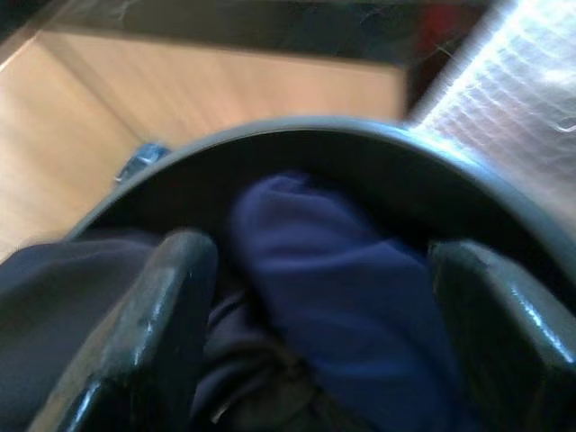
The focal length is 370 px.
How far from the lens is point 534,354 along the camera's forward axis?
2.41 inches

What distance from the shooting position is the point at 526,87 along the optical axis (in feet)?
0.66

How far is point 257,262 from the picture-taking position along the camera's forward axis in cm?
18.7

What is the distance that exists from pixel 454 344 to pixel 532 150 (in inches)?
6.09

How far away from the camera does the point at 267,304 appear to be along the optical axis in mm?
187

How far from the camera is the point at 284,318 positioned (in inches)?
7.16

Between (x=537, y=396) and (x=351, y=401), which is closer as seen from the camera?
(x=537, y=396)

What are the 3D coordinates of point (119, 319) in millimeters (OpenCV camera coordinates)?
(-30, 18, 63)

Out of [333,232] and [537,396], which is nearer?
[537,396]

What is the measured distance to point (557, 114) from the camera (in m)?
0.19

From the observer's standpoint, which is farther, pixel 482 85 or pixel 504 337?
pixel 482 85

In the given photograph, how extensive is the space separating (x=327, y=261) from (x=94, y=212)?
139 mm

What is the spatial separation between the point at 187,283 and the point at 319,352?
118 mm

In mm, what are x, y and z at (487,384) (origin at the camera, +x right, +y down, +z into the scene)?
(40, 35, 75)

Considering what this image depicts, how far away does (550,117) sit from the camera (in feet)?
0.62

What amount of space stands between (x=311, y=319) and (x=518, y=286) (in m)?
0.12

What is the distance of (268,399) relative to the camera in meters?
0.17

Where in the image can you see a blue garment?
[343,296]
